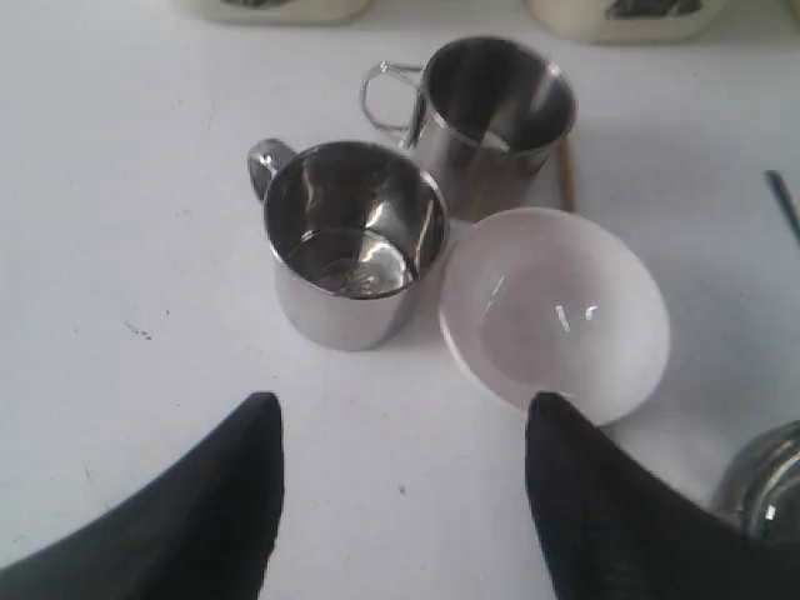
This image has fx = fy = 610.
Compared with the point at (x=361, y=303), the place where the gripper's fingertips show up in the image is lower.
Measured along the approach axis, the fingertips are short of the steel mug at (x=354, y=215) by 0.225 m.
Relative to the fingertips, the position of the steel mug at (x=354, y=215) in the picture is higher.
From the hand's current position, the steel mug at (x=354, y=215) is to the left.
